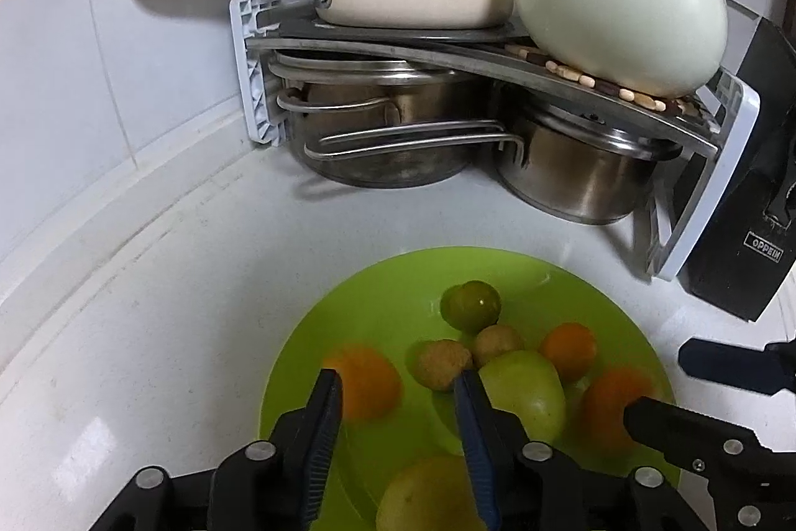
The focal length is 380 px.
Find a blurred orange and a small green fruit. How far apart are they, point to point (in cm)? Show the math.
Blurred orange: pixel (368, 383), depth ≈ 17.0 cm
Small green fruit: pixel (470, 304), depth ≈ 20.3 cm
Offset across the image ≈ 6.3 cm
Depth offset = 20.3 - 17.0 = 3.3 cm
Total distance = √(offset across the image² + depth offset²) = √(6.3² + 3.3²) = 7.1 cm
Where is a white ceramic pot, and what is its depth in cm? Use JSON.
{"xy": [620, 3], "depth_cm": 13.7}
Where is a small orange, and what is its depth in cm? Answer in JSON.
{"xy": [571, 351], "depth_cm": 17.8}
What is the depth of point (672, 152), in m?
0.232
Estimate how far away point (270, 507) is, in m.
0.059
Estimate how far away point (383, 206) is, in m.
0.305
